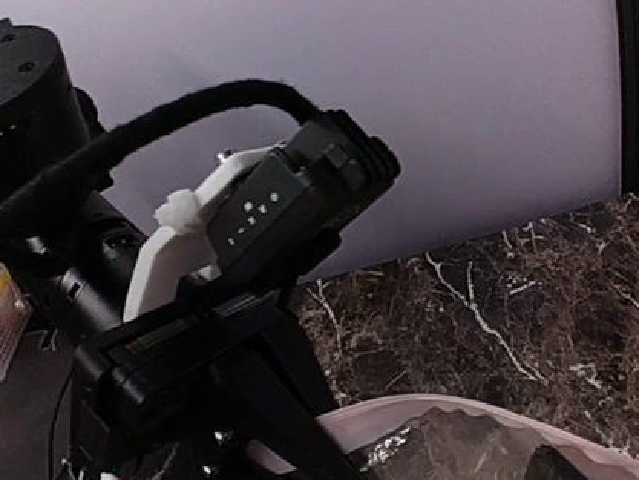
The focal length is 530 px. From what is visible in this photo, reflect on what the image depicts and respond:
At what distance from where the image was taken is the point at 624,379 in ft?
1.547

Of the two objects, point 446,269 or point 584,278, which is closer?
point 584,278

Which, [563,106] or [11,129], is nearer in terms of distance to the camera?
[11,129]

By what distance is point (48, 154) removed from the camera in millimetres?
164

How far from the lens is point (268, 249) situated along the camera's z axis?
13.6 centimetres

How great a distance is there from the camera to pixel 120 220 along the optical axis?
212mm

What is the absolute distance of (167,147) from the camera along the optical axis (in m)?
0.707

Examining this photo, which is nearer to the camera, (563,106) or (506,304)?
(506,304)

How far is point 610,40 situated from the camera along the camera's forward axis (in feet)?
2.122

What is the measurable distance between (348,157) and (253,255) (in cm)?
3.7

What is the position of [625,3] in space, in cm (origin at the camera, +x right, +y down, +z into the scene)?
(42.9, -33.0, 59.8)

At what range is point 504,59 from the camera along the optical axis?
0.660m

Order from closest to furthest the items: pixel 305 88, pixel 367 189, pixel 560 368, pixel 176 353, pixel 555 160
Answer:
pixel 367 189
pixel 176 353
pixel 560 368
pixel 305 88
pixel 555 160

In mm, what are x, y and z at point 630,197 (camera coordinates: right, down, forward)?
(479, -62, 711)

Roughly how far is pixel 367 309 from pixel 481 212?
0.250 metres

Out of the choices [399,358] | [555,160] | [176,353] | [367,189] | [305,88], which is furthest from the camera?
[555,160]

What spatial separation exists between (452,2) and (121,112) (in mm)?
467

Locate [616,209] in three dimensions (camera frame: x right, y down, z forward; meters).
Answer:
(0.444, -0.042, 0.699)

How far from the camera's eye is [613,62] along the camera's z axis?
0.665 m

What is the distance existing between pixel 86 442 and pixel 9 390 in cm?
73.5

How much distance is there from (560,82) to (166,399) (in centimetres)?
71.6

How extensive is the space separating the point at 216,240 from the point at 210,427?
65 mm

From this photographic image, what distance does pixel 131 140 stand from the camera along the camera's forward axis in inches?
4.31
